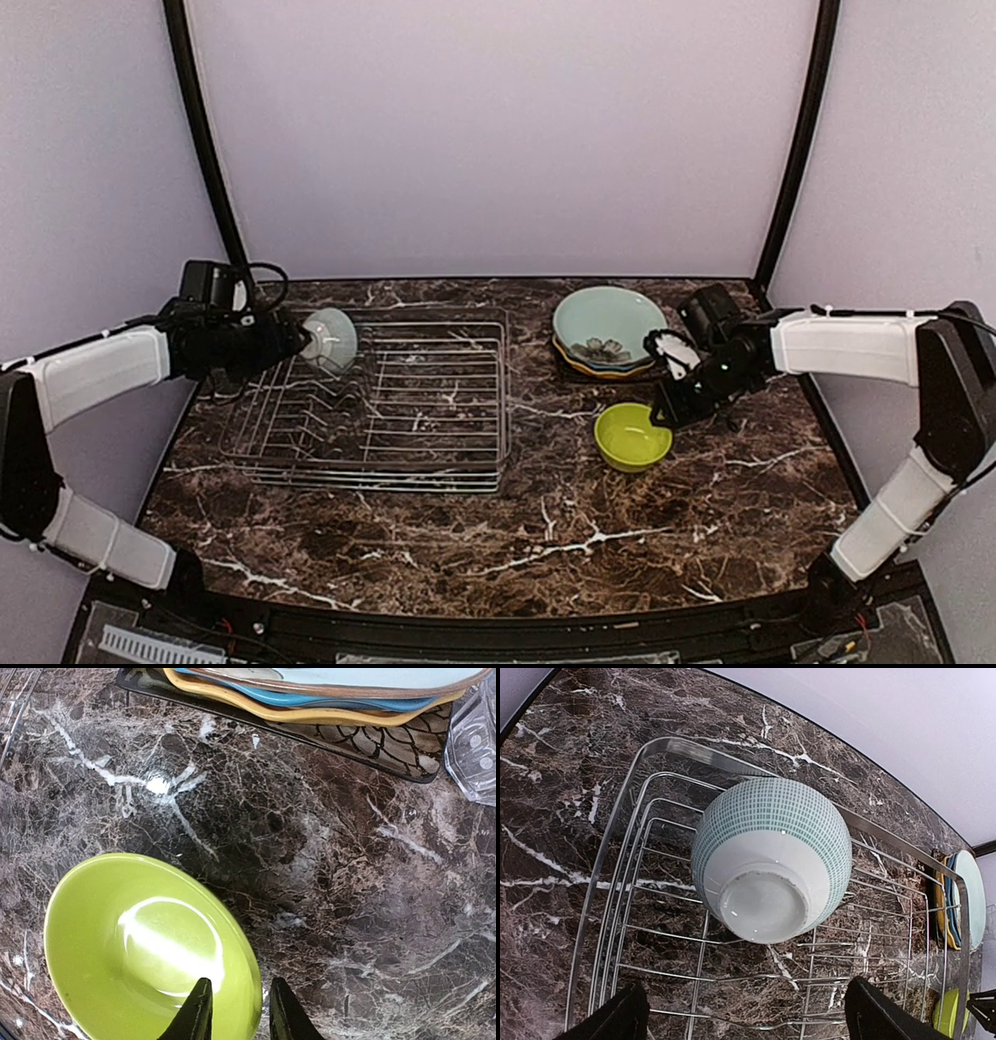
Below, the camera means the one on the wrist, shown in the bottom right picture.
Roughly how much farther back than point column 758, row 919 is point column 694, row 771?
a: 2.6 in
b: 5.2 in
b: 5.2 in
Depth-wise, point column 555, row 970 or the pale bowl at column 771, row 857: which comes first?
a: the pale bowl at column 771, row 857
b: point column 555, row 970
a: the pale bowl at column 771, row 857
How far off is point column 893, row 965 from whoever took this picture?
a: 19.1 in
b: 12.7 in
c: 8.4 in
b: 12.7 in
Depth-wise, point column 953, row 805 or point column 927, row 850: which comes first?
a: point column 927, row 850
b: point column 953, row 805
a: point column 927, row 850
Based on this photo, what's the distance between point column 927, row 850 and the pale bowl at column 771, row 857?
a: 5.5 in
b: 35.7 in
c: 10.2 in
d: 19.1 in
d: 19.1 in
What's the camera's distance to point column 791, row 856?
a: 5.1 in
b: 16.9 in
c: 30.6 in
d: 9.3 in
a: 5.1 in
